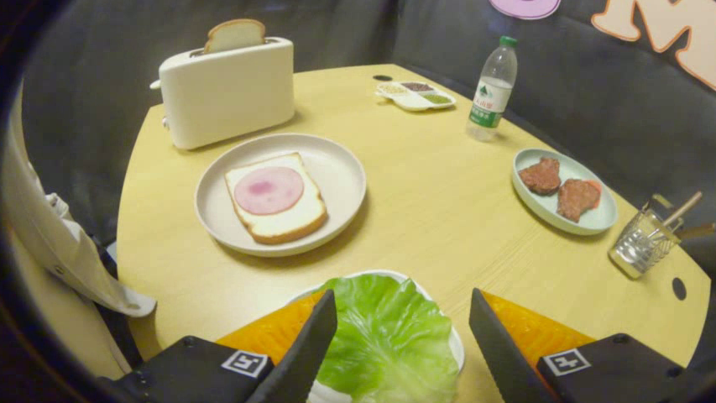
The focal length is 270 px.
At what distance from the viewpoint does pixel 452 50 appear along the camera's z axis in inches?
27.65

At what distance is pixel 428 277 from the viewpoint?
10.18 inches

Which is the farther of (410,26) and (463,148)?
(410,26)

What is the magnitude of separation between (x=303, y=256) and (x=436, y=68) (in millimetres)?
828

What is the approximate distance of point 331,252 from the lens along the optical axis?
0.281 m

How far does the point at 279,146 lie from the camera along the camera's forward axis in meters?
0.373

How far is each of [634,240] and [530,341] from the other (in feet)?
1.112

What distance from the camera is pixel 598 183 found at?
33.3 cm

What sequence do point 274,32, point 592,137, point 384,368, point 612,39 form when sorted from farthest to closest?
point 274,32, point 592,137, point 612,39, point 384,368

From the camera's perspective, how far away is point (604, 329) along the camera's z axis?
7.17 inches

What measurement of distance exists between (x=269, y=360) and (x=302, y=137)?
1.115 ft

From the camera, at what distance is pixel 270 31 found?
2.427ft

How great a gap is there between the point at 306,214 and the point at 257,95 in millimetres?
251

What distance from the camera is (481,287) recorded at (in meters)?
0.247

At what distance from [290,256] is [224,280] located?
0.256 ft

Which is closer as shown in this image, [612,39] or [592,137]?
[612,39]

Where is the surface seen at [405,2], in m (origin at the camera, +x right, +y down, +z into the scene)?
(0.121, -0.806, 0.717)

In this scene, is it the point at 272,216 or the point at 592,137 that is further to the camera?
the point at 592,137

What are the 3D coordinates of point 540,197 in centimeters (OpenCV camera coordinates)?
(26.8, -0.4, 34.4)

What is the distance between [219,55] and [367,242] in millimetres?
352

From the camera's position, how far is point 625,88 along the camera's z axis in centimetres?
30.6

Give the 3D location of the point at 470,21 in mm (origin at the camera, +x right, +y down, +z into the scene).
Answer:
(296, -610, 590)

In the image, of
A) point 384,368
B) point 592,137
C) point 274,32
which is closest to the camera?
point 384,368
